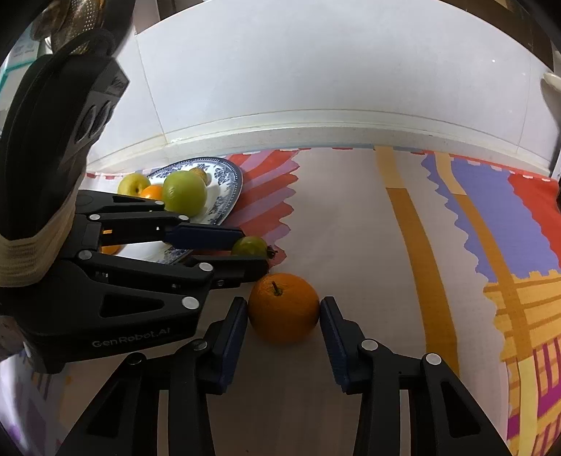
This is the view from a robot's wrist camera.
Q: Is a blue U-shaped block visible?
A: nope
